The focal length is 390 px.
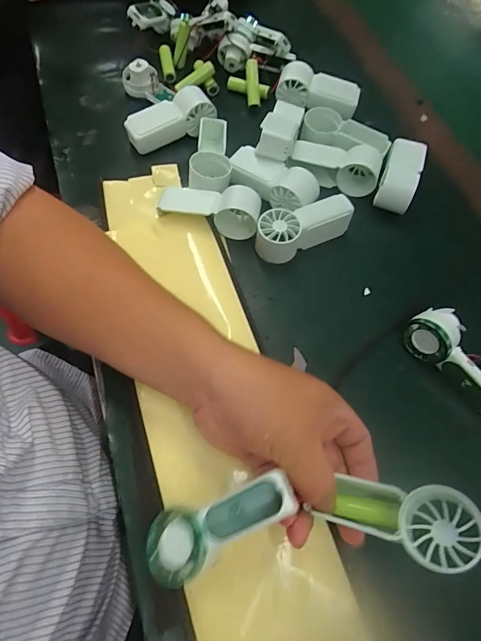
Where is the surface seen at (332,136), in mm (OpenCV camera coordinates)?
(96, -192, 409)

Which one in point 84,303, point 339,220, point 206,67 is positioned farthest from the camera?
point 206,67

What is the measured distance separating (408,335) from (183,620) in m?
0.261

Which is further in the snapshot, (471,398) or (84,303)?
(471,398)

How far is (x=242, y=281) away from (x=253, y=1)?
16.74 inches

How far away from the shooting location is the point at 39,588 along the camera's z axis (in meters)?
0.237

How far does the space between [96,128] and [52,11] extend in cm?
22.8

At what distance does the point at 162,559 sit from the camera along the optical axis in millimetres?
227

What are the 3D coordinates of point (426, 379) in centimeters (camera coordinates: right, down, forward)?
(15.2, 4.8, 32.3)

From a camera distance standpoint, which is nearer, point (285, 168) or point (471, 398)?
point (471, 398)

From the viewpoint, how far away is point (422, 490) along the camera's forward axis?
21.7 centimetres

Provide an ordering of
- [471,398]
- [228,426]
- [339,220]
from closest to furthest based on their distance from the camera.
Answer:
[228,426] → [471,398] → [339,220]

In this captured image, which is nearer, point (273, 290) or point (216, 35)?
point (273, 290)

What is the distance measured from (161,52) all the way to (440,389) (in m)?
0.479

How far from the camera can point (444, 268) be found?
1.213 feet

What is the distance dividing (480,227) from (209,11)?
381mm

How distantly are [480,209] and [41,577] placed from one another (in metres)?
0.478

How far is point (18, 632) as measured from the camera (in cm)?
22.3

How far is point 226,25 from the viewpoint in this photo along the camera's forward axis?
1.452 feet

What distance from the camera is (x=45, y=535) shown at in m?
0.244

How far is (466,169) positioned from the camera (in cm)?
42.1

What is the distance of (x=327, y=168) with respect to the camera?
1.282ft

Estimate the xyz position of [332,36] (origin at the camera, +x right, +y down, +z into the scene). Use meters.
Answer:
(0.146, -0.452, 0.626)
